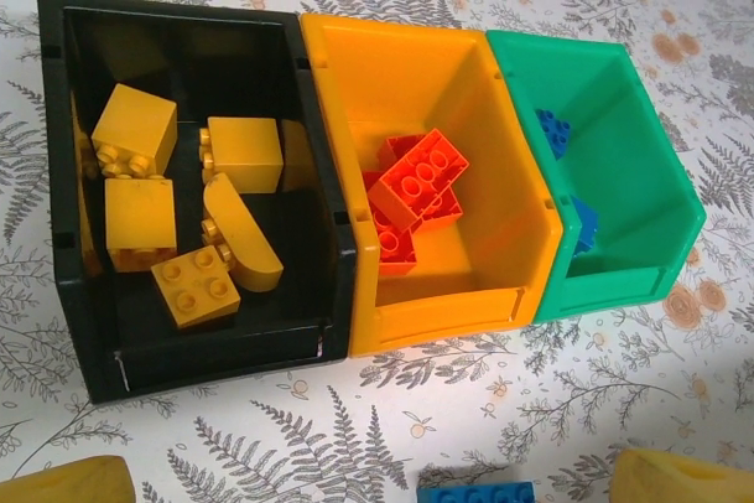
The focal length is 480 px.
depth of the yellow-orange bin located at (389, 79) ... 30.4 centimetres
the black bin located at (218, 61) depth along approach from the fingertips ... 21.9 centimetres
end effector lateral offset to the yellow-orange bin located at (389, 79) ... 1.5 centimetres to the right
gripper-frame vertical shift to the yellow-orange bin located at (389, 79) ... 6.3 centimetres up
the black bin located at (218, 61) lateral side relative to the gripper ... Left
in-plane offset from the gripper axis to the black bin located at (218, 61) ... 8.0 centimetres to the left, 7.4 centimetres up
